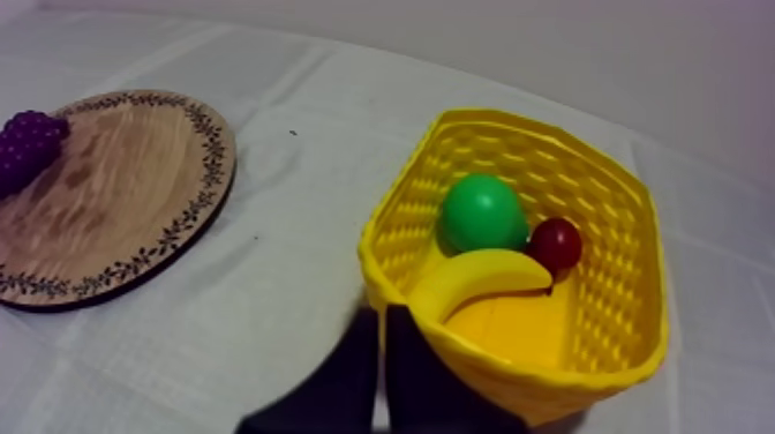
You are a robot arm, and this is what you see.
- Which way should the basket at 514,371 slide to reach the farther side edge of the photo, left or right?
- Left.
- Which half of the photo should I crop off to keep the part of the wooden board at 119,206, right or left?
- Right.
